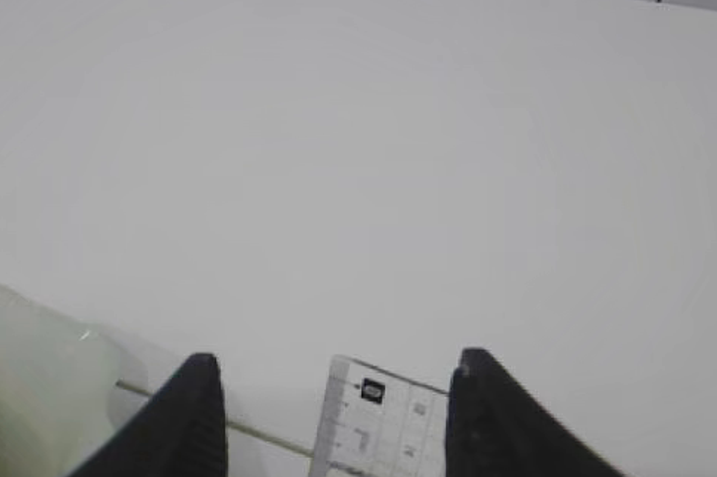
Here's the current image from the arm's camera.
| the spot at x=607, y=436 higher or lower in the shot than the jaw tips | lower |
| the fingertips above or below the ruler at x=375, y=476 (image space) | above |
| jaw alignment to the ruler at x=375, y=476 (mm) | 9 to the right; 42 down |
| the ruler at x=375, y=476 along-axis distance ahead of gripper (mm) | 20 |
